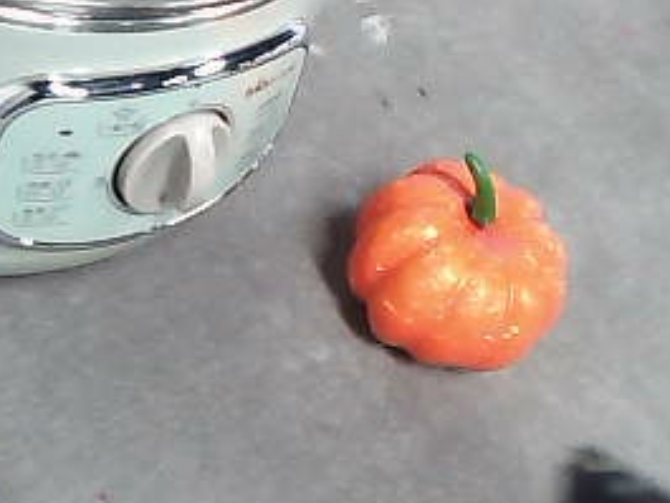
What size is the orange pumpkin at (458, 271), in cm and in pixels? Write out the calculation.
Real size ≈ 8.3 cm
Endpoints: (409, 172), (505, 364)
Size in pixels = √((505 - 409)² + (364 - 172)²) = 215 px
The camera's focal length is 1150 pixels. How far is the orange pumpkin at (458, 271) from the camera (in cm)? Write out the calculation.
Distance from the camera = focal length × real size / size in pixels = 1150 × 8.3 / 215 = 44.4 cm
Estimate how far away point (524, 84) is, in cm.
57.2
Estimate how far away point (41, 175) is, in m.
0.34
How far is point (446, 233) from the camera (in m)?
0.43
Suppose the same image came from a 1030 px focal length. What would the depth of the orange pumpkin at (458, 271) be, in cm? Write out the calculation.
Distance from the camera = focal length × real size / size in pixels = 1030 × 8.3 / 215 = 39.8 cm
